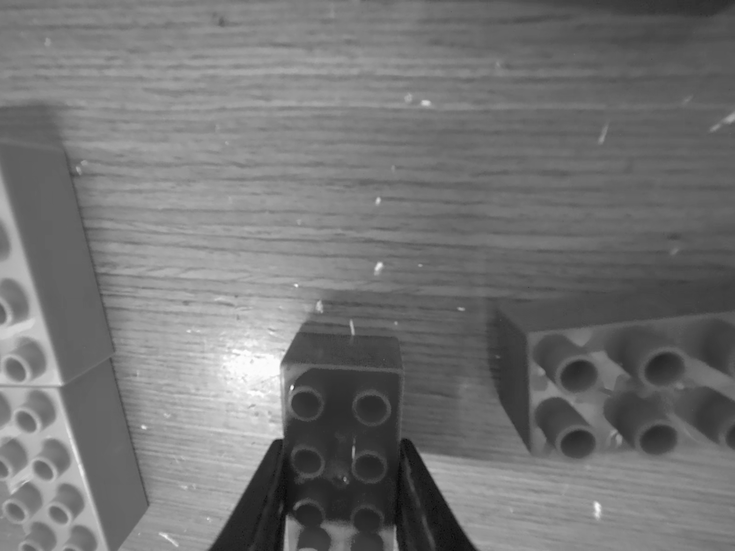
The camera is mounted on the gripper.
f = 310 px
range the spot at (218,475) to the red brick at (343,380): 7.6 cm
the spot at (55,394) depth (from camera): 8.6 cm
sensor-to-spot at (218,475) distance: 11.2 cm
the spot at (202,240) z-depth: 9.2 cm
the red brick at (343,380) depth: 7.7 cm
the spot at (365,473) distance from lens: 7.9 cm
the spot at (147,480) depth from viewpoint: 11.6 cm
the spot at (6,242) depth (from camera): 7.6 cm
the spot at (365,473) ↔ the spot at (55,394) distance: 9.5 cm
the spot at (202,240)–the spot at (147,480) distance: 9.6 cm
